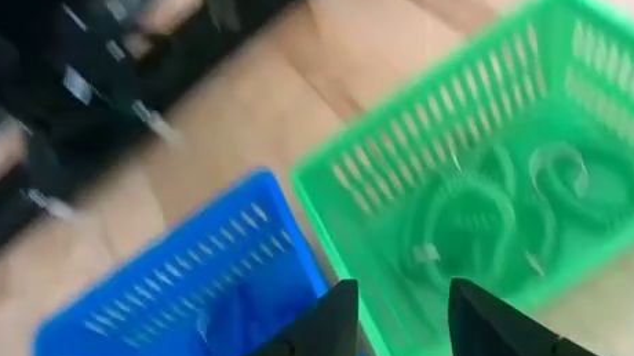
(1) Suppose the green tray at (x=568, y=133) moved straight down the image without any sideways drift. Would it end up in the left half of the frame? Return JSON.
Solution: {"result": "no"}
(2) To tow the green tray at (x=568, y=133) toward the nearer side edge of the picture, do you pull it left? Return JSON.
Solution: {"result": "no"}
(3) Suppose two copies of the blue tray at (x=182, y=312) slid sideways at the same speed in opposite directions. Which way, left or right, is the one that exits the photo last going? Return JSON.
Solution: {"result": "right"}
